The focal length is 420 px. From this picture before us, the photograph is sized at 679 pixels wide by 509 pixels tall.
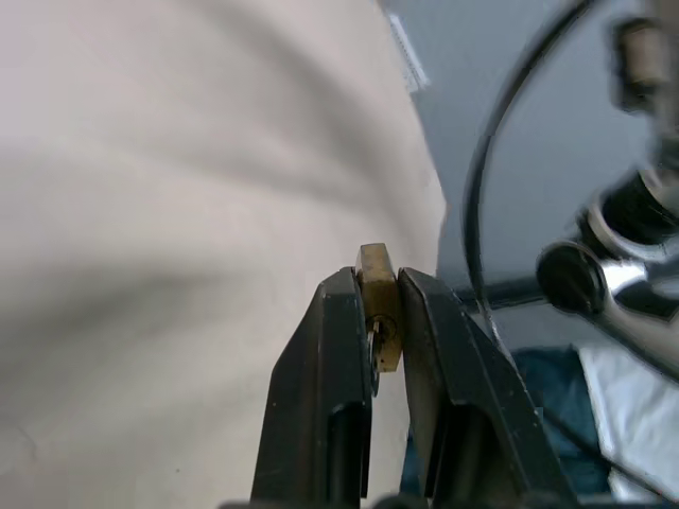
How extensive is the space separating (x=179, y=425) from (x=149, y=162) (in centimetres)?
9.5

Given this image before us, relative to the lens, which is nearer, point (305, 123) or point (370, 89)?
point (305, 123)

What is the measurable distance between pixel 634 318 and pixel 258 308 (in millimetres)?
298

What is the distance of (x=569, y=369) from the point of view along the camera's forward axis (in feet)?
3.08

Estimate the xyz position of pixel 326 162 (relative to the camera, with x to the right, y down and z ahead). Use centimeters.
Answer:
(-0.9, -6.5, 29.5)

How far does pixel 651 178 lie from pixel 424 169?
307 mm

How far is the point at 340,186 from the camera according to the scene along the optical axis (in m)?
0.31

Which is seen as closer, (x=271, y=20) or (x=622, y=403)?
(x=271, y=20)

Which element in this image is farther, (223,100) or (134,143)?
(223,100)

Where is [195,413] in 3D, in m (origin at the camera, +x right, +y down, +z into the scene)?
(-0.050, 0.056, 0.146)

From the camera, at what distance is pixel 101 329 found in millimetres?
125

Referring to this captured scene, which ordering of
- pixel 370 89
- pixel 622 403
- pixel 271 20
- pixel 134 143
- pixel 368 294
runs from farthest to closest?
pixel 622 403 > pixel 370 89 > pixel 271 20 > pixel 134 143 > pixel 368 294

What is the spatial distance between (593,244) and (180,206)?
311mm

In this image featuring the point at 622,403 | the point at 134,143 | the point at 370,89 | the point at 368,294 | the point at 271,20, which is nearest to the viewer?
the point at 368,294

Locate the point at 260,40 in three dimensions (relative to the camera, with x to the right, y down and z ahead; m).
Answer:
(-0.048, -0.131, 0.253)

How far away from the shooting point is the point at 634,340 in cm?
31.4

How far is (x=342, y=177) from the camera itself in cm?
31.4

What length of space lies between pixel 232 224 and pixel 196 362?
0.213 feet

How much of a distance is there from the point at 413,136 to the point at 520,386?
52.2cm

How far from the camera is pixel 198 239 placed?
0.551ft

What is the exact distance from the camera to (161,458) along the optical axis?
5.15 inches

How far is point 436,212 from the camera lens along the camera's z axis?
0.57 metres

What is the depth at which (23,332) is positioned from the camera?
108 mm
